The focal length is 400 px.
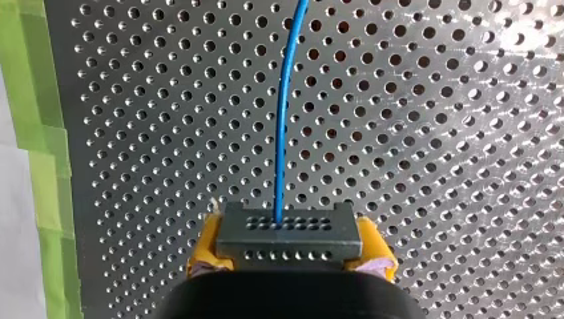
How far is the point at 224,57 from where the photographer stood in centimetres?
31.4

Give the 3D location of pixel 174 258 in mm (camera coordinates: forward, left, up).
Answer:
(392, 106, -86)

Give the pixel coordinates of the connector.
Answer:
[289,233]

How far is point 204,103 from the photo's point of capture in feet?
1.071

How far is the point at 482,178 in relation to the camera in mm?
317

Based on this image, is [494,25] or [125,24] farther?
[125,24]

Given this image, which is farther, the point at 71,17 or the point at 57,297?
the point at 57,297

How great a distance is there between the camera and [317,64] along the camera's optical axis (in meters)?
0.302

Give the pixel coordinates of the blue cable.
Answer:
(281, 121)

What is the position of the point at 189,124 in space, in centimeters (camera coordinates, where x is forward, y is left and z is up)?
(33.7, 7.9, 3.9)

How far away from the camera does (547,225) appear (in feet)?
1.065

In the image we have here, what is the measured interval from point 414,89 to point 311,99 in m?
0.077

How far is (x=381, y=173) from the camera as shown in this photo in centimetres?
32.7

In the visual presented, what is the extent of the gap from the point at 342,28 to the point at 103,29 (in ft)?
0.612

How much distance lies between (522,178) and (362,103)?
138 mm

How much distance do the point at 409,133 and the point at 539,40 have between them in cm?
10.5

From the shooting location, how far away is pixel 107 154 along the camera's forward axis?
1.178 feet

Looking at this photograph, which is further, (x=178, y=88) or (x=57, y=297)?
(x=57, y=297)

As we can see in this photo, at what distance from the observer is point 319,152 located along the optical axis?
0.328 metres
